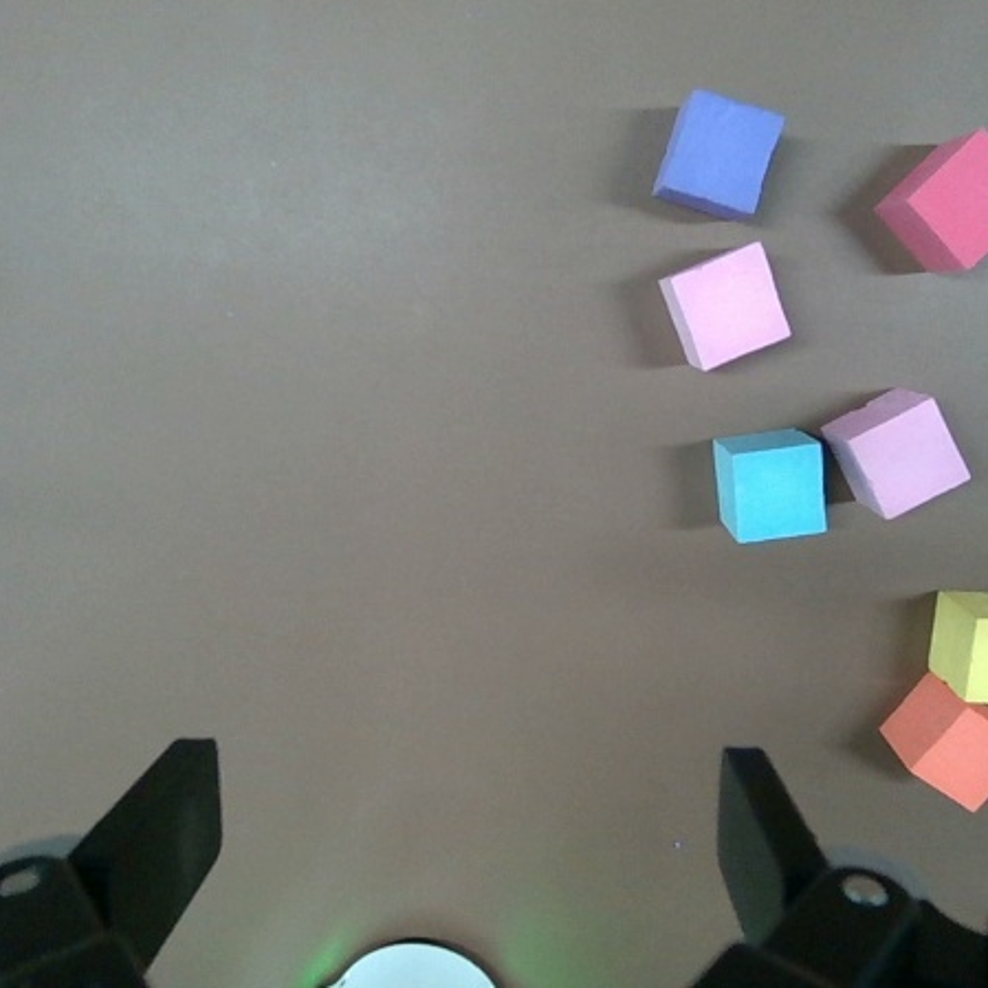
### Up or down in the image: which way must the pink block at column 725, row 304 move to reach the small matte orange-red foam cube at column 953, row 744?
down

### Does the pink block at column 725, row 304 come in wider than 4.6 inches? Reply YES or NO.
NO

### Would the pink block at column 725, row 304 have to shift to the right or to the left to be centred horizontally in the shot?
left

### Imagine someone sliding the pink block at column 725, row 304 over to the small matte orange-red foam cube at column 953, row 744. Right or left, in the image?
right

